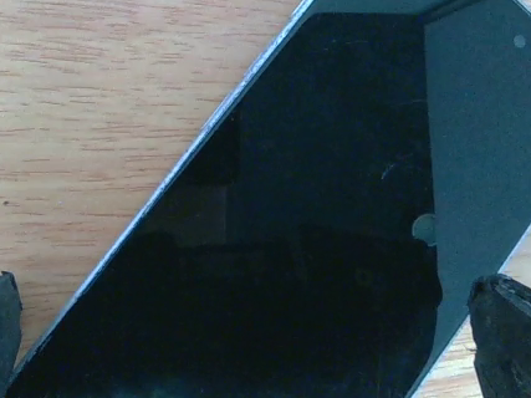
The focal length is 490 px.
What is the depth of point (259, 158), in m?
0.105
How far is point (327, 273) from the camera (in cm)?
10.6
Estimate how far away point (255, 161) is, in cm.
10.4
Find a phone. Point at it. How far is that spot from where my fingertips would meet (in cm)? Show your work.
Where the fingertips would meet: pixel (243, 301), depth: about 9.5 cm
Phone: pixel (286, 286), depth: about 10.4 cm
Ahead = object depth - fingertip depth = 10.4 - 9.5 = 0.9 cm
Right of the fingertips: about 0.9 cm
Down from the fingertips: about 0.0 cm
Straight-line distance = sqrt(ahead^2 + right^2 + down^2) = sqrt(0.9^2 + 0.9^2 + 0.0^2) = 1.3 cm
